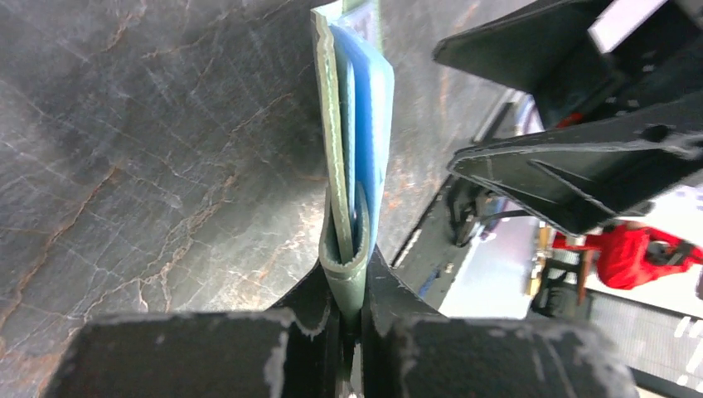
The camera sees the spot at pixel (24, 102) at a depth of 9.9 cm.
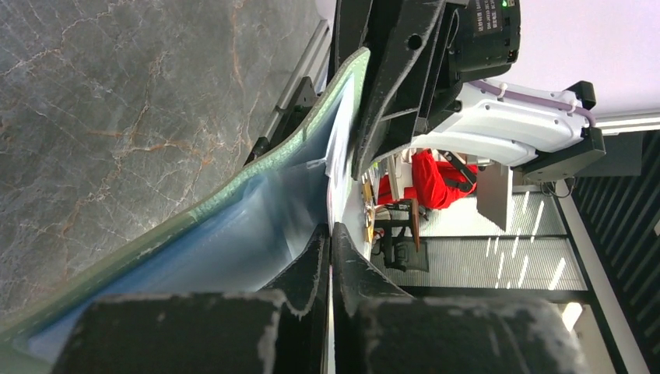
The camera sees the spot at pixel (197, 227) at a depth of 10.8 cm.
